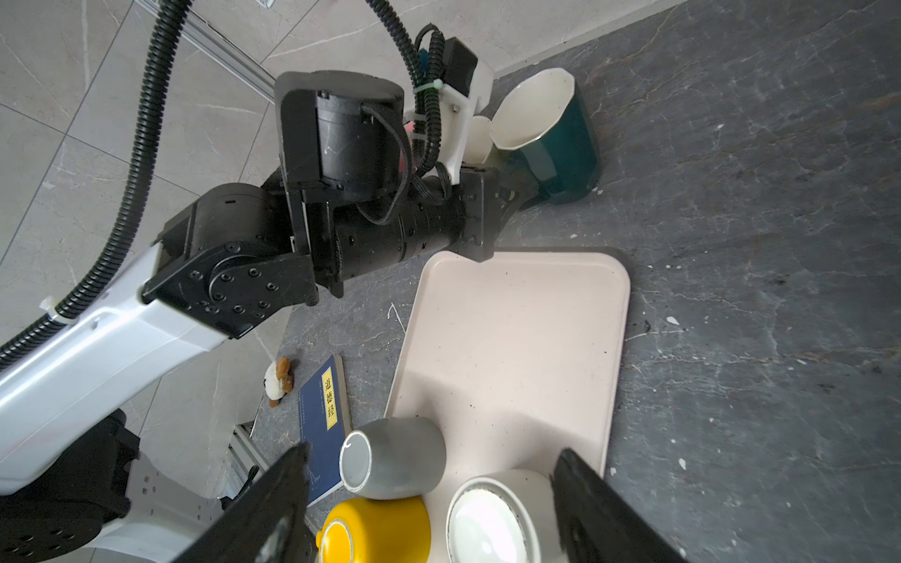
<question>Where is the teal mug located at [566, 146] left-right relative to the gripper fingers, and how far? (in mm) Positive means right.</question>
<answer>122</answer>
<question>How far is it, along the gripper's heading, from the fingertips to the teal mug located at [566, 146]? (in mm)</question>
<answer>256</answer>
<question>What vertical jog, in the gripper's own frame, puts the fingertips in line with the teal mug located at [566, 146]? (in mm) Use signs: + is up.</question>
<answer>62</answer>
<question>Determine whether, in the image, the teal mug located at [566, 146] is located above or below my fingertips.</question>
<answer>above</answer>
